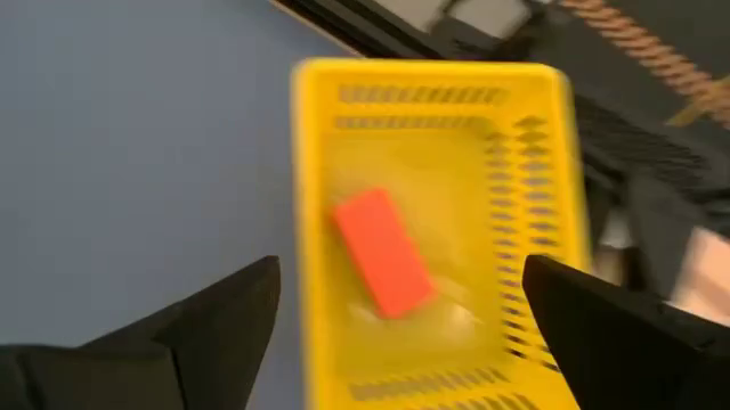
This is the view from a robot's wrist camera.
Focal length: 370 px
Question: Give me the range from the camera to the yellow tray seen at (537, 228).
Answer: approximately 0.176 m

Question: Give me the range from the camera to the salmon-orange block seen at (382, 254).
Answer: approximately 0.164 m

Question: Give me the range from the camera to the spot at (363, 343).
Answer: approximately 0.186 m

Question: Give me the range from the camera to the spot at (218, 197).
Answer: approximately 0.183 m

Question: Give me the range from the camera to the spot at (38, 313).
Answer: approximately 0.161 m

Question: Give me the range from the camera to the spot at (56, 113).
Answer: approximately 0.171 m

